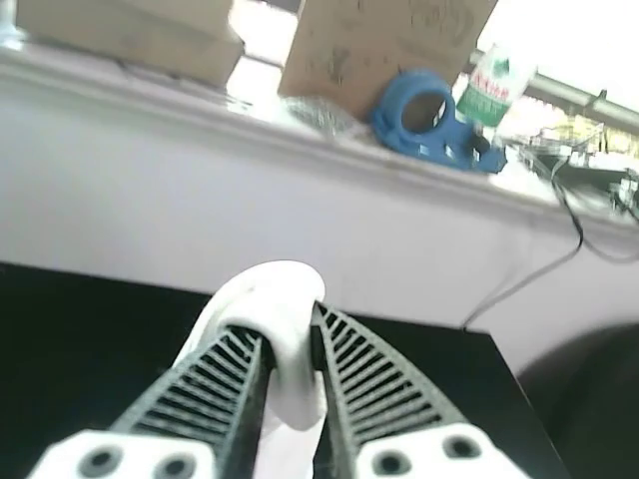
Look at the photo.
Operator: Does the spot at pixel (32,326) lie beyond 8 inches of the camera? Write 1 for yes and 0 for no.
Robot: 1
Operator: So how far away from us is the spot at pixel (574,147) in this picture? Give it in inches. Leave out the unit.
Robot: 23.6
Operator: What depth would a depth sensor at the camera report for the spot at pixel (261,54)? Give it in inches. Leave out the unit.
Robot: 20.7
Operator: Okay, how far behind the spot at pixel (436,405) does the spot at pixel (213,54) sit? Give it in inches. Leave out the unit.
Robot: 12.5
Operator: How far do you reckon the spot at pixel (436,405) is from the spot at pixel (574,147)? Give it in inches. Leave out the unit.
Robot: 24.2
